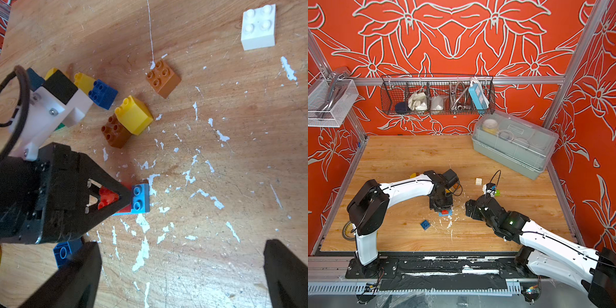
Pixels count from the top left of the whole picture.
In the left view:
Question: What's the grasp width for the white brick located at [258, 27]? No need to be exact.
Answer: 0.03 m.

Question: How far back from the lens is the white brick located at [258, 27]? No need to be exact.
Answer: 0.20 m.

